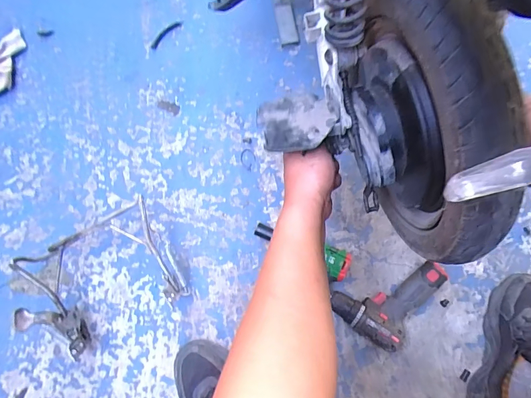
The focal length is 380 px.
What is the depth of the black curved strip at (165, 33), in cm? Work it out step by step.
Edges: (150, 49), (180, 21)
True span ~ 9.0 cm
Apparent span = sqrt((180 - 150)**2 + (49 - 21)**2) = 41 px
Distance = focal length * true span / apparent span = 380 * 9.0 / 41 = 83.4 cm
